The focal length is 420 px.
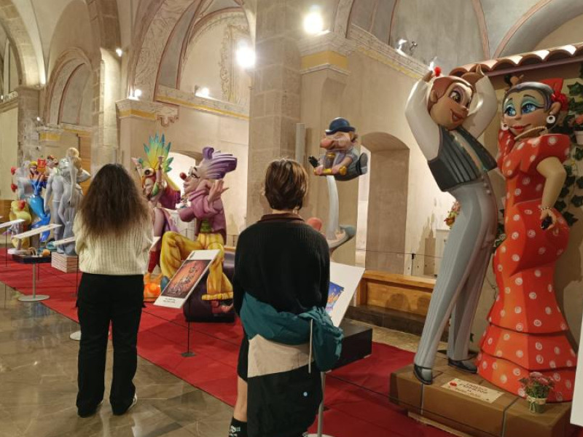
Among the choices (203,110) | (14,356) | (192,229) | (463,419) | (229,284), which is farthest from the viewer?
(203,110)

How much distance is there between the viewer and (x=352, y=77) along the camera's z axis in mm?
6328

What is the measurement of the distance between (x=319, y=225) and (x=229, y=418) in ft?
5.25

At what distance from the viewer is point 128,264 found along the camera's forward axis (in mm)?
2741

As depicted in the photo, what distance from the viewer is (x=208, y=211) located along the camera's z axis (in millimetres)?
4949

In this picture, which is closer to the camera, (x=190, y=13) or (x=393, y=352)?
(x=393, y=352)

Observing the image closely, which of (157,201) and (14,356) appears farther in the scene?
(157,201)

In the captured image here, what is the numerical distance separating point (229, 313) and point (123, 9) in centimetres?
893

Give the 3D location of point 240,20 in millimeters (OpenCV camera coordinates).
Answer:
(-1676, -6539, 13997)

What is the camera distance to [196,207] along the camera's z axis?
4.95 meters

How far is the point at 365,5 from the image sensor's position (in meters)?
6.22

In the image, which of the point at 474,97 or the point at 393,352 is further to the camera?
the point at 393,352

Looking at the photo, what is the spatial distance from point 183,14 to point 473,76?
29.9ft

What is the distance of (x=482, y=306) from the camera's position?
3.58 m

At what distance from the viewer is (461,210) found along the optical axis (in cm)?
289

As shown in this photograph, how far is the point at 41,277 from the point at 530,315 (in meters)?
7.89

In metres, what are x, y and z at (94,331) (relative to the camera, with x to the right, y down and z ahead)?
(-1.29, 0.74, 2.76)

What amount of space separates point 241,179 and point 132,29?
540 centimetres

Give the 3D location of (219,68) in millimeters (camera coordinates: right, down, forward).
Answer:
(-2333, -4884, 13739)

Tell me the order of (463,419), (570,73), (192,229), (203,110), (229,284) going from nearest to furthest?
(463,419) → (570,73) → (229,284) → (192,229) → (203,110)

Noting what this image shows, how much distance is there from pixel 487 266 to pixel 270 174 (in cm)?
196

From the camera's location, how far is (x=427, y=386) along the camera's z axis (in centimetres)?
278

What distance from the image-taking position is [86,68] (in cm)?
1429
